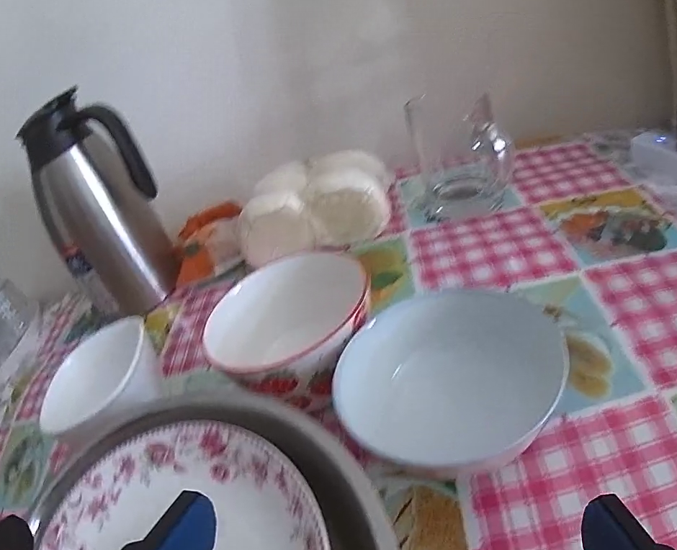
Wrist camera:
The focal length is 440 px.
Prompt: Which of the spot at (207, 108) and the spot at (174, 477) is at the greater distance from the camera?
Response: spot at (207, 108)

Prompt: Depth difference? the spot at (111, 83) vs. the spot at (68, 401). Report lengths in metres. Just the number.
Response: 0.213

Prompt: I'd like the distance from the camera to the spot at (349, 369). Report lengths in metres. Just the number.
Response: 0.226

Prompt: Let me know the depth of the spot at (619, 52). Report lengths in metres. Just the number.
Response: 0.494

